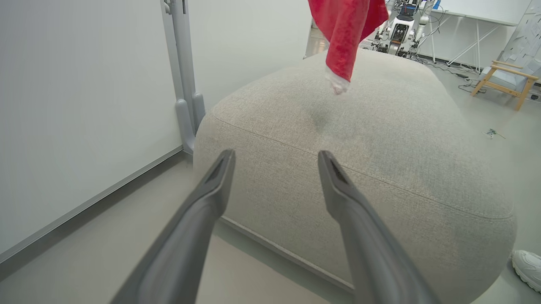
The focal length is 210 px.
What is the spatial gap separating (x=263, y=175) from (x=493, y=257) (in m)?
0.33

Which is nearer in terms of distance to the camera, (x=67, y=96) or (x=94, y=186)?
(x=67, y=96)

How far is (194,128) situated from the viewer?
0.71 metres

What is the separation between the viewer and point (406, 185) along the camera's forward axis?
0.28 m

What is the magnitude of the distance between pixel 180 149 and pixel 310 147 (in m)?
0.54

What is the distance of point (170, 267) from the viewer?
0.170 ft

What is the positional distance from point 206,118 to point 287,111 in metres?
0.16

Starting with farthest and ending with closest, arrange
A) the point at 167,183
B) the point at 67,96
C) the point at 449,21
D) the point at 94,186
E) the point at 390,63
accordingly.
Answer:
the point at 449,21 → the point at 390,63 → the point at 167,183 → the point at 94,186 → the point at 67,96

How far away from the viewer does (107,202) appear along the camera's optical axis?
0.57 m

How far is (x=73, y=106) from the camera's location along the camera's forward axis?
15.52 inches

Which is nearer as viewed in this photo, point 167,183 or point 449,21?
point 167,183

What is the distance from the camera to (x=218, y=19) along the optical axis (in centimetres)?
65.4

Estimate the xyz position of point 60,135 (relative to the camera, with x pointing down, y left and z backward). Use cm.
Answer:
(-1.8, 42.6, -39.1)

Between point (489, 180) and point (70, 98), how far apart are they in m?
0.73

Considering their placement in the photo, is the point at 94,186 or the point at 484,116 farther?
the point at 484,116

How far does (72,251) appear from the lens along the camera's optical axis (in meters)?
0.45

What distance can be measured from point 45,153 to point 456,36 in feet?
14.41

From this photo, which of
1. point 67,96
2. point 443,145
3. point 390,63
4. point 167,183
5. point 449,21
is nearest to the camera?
point 443,145

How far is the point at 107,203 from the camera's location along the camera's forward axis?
56.4cm

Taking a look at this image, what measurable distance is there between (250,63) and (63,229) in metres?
0.82

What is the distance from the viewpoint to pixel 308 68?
1.928ft

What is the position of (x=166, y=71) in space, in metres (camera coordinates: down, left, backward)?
(-0.201, 0.290, -0.557)

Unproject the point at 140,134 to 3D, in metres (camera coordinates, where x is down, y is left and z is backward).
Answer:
(-0.028, 0.358, -0.549)
